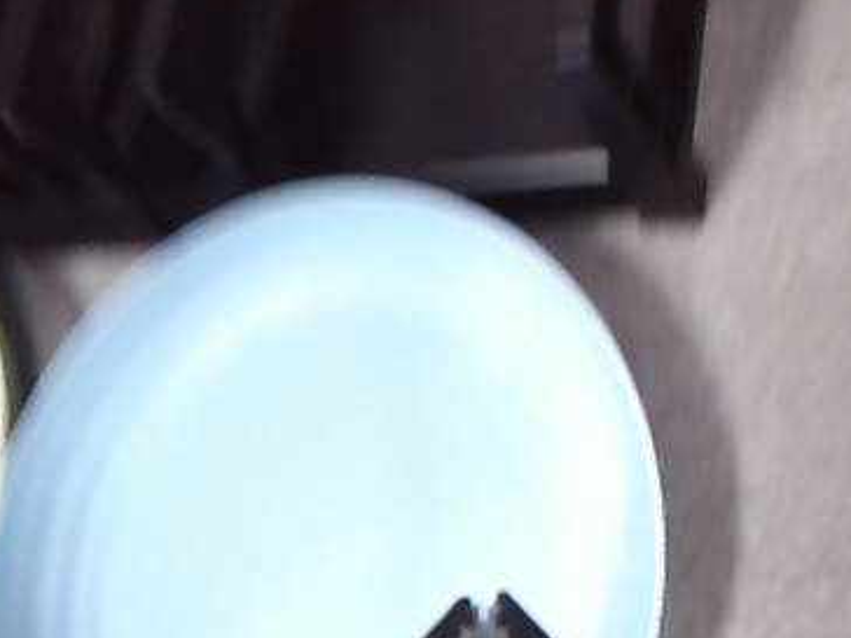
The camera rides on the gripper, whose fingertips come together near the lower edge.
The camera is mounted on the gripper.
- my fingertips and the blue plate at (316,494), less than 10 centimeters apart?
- No
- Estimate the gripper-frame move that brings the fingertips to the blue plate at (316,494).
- Left 4.7 centimeters, then down 5.3 centimeters, then forward 15.2 centimeters
